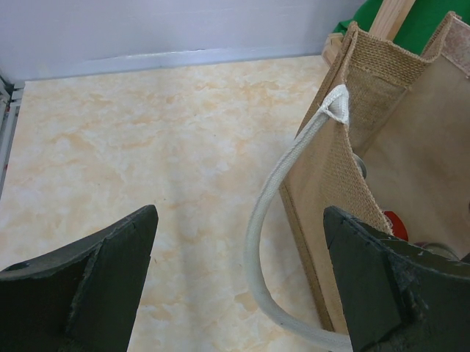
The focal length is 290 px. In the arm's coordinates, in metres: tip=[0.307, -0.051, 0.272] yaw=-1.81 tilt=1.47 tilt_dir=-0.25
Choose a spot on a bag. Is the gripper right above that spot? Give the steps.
Bag: pixel (408, 131)
Where the gripper would land: (231, 305)
Gap right in the picture ~ 0.209 m
Gap up in the picture ~ 0.172 m
Picture right, in the arm's axes = (cos(yaw), sin(yaw)) = (cos(-1.81), sin(-1.81)) = (-0.237, -0.972)
Picture up, in the arm's axes = (-sin(yaw), cos(yaw)) = (0.972, -0.237)
Move = gap right * picture right + gap up * picture up = 0.209 * (-0.237, -0.972) + 0.172 * (0.972, -0.237) = (0.118, -0.244) m
Target = tip + move = (0.307, -0.051) + (0.118, -0.244) = (0.425, -0.295) m
Length of the move = sqrt(0.118**2 + (-0.244)**2) = 0.271 m
Lined up (within 0.02 m)? 0.271 >= 0.02, so no
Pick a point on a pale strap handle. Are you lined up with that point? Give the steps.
Pale strap handle: pixel (333, 108)
Where the gripper would land: (231, 305)
Gap right in the picture ~ 0.065 m
Gap up in the picture ~ 0.083 m
Picture right, in the arm's axes = (cos(yaw), sin(yaw)) = (cos(-1.81), sin(-1.81)) = (-0.237, -0.972)
Picture up, in the arm's axes = (-sin(yaw), cos(yaw)) = (0.972, -0.237)
Move = gap right * picture right + gap up * picture up = 0.065 * (-0.237, -0.972) + 0.083 * (0.972, -0.237) = (0.065, -0.083) m
Target = tip + move = (0.307, -0.051) + (0.065, -0.083) = (0.372, -0.134) m
Length of the move = sqrt(0.065**2 + (-0.083)**2) = 0.105 m
Lined up (within 0.02 m)? 0.105 >= 0.02, so no
